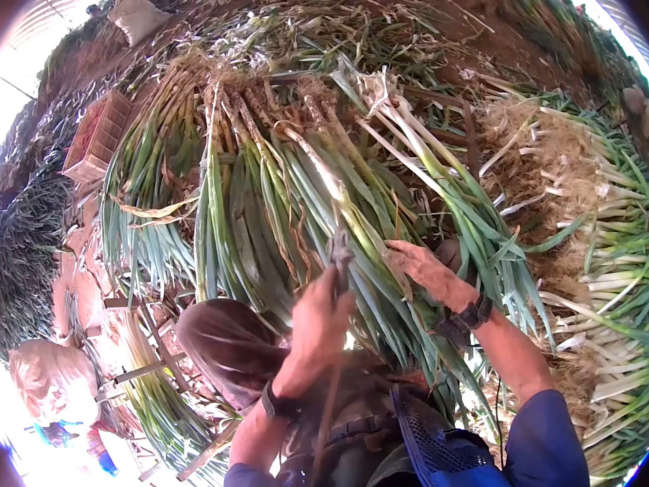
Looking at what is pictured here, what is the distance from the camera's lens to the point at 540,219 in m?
0.698

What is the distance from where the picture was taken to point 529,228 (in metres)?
0.740

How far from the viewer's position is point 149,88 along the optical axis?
1.192 meters

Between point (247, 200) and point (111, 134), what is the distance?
142.9 centimetres

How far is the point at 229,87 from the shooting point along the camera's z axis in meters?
0.625

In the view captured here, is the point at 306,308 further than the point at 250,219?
No

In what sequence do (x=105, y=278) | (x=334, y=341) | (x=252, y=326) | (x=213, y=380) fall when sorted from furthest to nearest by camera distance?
(x=105, y=278)
(x=252, y=326)
(x=213, y=380)
(x=334, y=341)

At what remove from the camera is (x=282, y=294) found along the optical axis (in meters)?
0.565

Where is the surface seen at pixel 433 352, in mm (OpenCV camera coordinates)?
(215, 214, 423)

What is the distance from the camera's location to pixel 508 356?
273 mm

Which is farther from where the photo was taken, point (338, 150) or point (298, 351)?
point (338, 150)

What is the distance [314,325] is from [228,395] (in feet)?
0.886

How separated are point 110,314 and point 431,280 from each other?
1113 millimetres

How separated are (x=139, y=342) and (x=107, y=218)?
0.477m

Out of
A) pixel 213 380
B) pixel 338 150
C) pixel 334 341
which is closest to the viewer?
pixel 334 341

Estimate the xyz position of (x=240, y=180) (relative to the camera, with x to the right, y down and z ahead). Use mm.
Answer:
(-217, -162, 602)

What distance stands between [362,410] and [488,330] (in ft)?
0.907

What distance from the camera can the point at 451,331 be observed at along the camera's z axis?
35.7 cm

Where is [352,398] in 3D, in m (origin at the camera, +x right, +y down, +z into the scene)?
(0.056, 0.310, 0.428)

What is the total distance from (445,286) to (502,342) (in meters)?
0.134

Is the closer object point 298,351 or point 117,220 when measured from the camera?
point 298,351

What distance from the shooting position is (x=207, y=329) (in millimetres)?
397

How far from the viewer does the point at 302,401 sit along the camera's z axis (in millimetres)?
311
